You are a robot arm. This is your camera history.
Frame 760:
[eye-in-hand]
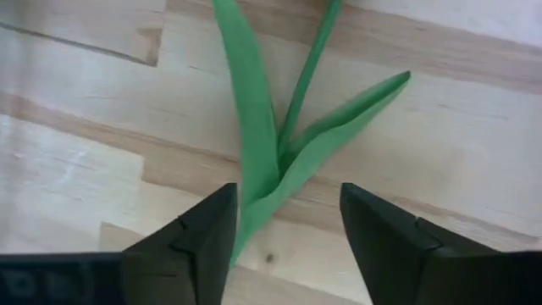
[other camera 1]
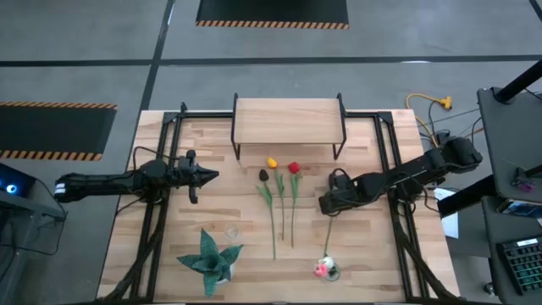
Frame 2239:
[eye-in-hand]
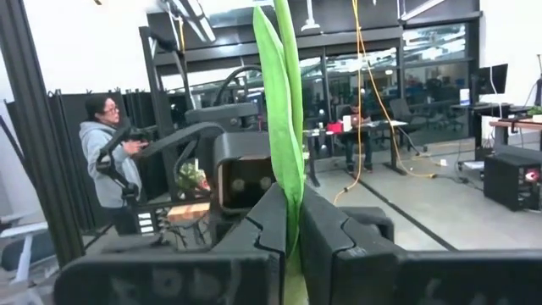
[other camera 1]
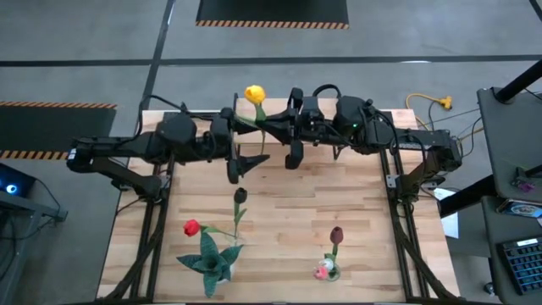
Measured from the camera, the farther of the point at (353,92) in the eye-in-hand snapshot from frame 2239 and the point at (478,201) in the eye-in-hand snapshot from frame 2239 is the point at (353,92) in the eye-in-hand snapshot from frame 2239.
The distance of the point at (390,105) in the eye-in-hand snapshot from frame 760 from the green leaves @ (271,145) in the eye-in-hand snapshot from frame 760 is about 0.055 m.
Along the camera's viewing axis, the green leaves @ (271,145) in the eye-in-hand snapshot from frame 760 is 0.126 m out.
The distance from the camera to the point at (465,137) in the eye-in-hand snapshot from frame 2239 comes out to 4.654 m.
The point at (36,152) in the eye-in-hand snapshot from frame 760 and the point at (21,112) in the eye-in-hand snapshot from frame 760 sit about 0.022 m from each other.
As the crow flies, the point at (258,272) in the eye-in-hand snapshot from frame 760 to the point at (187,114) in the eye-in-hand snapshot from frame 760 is 0.089 m.
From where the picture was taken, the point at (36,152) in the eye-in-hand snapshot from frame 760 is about 0.150 m away.
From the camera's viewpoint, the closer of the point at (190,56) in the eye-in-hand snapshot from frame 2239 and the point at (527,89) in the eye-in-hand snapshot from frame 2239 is the point at (527,89) in the eye-in-hand snapshot from frame 2239.
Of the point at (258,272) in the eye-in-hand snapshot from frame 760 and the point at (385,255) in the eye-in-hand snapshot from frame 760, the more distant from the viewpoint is the point at (258,272) in the eye-in-hand snapshot from frame 760.
